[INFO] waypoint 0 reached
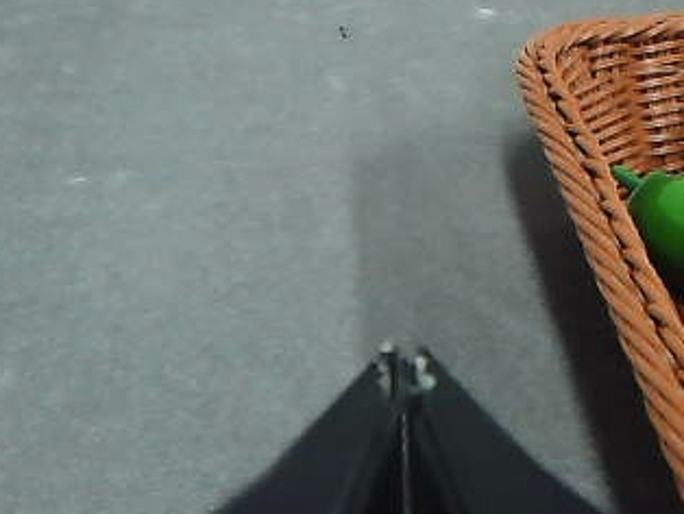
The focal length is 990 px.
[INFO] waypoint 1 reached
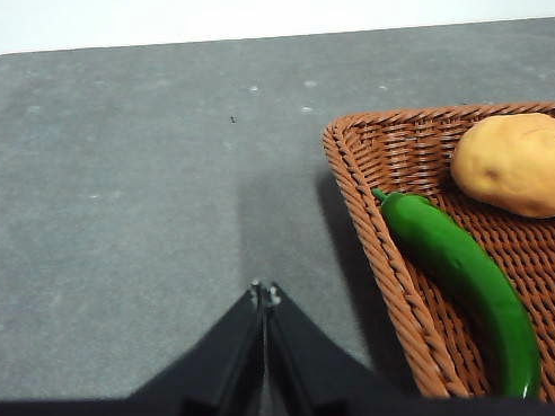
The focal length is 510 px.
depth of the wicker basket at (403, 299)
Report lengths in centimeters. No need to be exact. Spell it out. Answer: twenty-two centimetres
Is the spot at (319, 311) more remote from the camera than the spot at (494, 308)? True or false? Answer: true
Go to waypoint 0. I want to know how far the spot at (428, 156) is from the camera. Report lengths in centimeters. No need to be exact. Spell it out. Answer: forty centimetres
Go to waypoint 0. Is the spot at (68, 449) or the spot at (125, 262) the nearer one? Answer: the spot at (68, 449)
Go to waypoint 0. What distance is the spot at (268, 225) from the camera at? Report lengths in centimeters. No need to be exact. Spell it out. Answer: thirty-six centimetres
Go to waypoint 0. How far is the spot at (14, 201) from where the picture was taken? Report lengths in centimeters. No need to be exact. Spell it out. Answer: thirty-nine centimetres
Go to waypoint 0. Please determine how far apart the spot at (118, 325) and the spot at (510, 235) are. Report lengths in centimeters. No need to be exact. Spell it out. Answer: fourteen centimetres
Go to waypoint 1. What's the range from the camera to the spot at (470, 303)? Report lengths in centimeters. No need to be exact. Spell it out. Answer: twenty-five centimetres
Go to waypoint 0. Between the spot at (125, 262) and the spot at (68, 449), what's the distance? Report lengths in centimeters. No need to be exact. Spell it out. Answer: eight centimetres
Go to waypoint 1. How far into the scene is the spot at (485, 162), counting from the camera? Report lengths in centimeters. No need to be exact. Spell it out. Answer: thirty-one centimetres
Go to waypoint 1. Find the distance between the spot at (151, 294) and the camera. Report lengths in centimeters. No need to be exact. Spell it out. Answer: thirty centimetres
